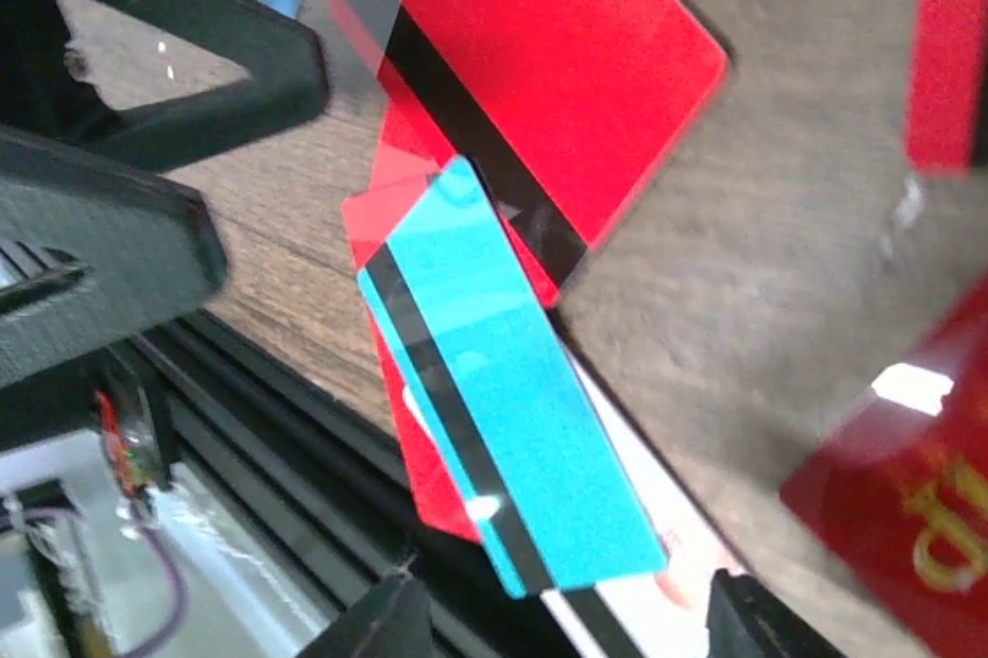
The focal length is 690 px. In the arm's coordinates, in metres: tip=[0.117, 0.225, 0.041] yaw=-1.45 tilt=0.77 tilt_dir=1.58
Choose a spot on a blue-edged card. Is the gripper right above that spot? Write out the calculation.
Blue-edged card: at (551, 500)
Spot straight below the gripper: (700, 523)
Error right in the image ≈ -0.034 m
Error up in the image ≈ -0.010 m (measured in the arm's xy plane; from this camera angle, the point appears above the landing spot)
Image right, in the arm's axes = (cos(yaw), sin(yaw)) = (cos(-1.45), sin(-1.45)) = (0.121, -0.993)
Image up, in the arm's axes = (-sin(yaw), cos(yaw)) = (0.993, 0.121)
Move = error right × image right + error up × image up = -0.034 × (0.121, -0.993) + (-0.010) × (0.993, 0.121) = (-0.014, 0.033) m
Goal = tip + move = (0.117, 0.225) + (-0.014, 0.033) = (0.103, 0.258) m
Length of the move = √((-0.014)² + 0.033²) = 0.036 m
Lined up (within 0.02 m)? 0.036 ≥ 0.02, so no
